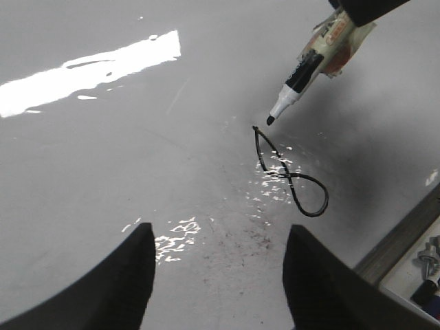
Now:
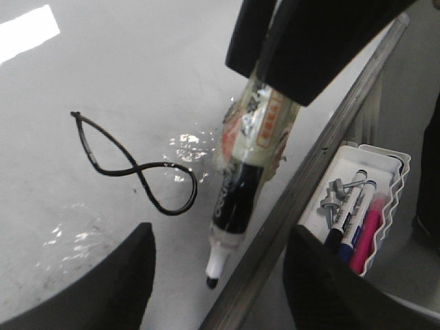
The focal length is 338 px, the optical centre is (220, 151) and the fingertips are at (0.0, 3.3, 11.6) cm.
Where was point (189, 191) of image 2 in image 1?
[322, 201]
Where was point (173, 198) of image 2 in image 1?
[310, 203]
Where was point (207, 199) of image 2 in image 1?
[336, 212]
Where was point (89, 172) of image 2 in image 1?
[258, 169]
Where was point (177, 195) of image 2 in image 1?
[313, 202]
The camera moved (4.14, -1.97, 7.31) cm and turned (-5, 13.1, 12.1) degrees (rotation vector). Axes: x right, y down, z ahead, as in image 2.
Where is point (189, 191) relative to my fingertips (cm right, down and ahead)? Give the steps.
Same point in image 1: (322, 201)
Lens distortion: small
Without the rotation = (322, 201) rotated by (5, -13.1, -12.1) degrees = (247, 156)
Parallax in x = 247 − 189 = 58 px
Pixels from centre = 247 − 220 = 27 px
Depth = (focal length × move right − pixels from centre × move ahead) / parallax = (338 × 4.14 − 27 × 7.31) / 58 = (1399.32 − 197.37) / 58 = 1201.95 / 58 = 20.7 cm
Right of the camera = (x − centre x) × depth / focal length = (189 − 220) × 20.7 / 338 = -1.9 cm
Down from the camera = (y − centre y) × depth / focal length = (191 − 151) × 20.7 / 338 = 2.4 cm
From the fingertips = (right, down, depth) − fingertips = (-1.9, 2.4, 20.7) − (0.0, 3.3, 11.6) = (-1.9, -0.9, 9.1) cm
Between the fingers? no
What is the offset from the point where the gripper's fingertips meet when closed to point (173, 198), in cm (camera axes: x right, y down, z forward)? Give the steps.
Same point in image 1: (310, 203)
Lens distortion: small
Without the rotation = (310, 203) rotated by (5, -13.1, -12.1) degrees = (236, 161)
Parallax in x = 236 − 173 = 63 px
Pixels from centre = 236 − 220 = 16 px
Depth = (focal length × move right − pixels from centre × move ahead) / parallax = (338 × 4.14 − 16 × 7.31) / 63 = (1399.32 − 116.96) / 63 = 1282.36 / 63 = 20.4 cm
Right of the camera = (x − centre x) × depth / focal length = (173 − 220) × 20.4 / 338 = -2.8 cm
Down from the camera = (y − centre y) × depth / focal length = (198 − 151) × 20.4 / 338 = 2.8 cm
From the fingertips = (right, down, depth) − fingertips = (-2.8, 2.8, 20.4) − (0.0, 3.3, 11.6) = (-2.8, -0.5, 8.8) cm
Between the fingers? no
